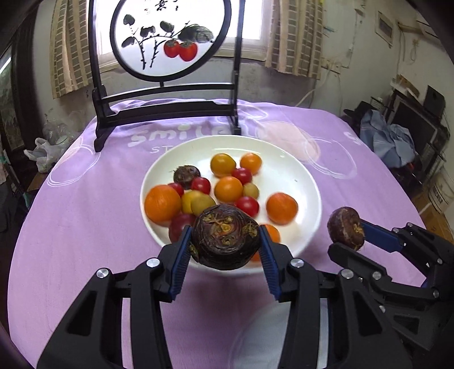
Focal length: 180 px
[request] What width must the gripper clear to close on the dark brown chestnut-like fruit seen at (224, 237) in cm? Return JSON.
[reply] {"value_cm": 4}
